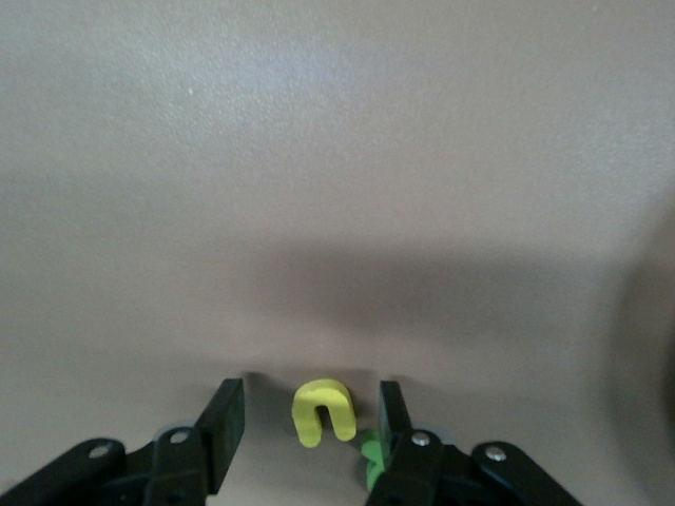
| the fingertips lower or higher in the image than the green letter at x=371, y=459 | Higher |
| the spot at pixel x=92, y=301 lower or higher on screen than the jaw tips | Higher |
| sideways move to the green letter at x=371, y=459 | Right by 2.3 cm |
